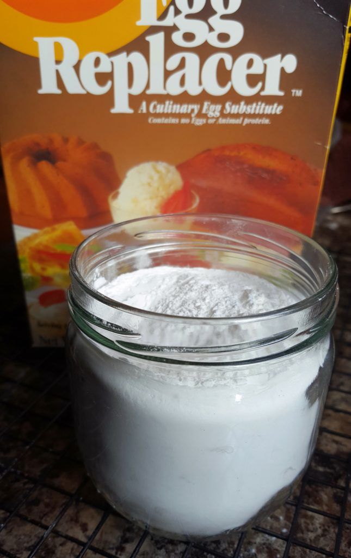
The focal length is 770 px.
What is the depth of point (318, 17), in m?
0.263
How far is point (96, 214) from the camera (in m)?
0.301
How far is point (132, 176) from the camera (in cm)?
29.6
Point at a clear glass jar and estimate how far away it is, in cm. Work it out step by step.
Pixel: (199, 375)
Opposite edges: (181, 538), (219, 216)
Size in the image = sqrt((219 - 181)^2 + (538 - 216)^2) = 324 px
Physical size ≈ 9.4 cm
Distance = focal length * physical size / size in the image = 770 * 9.4 / 324 = 22.3 cm
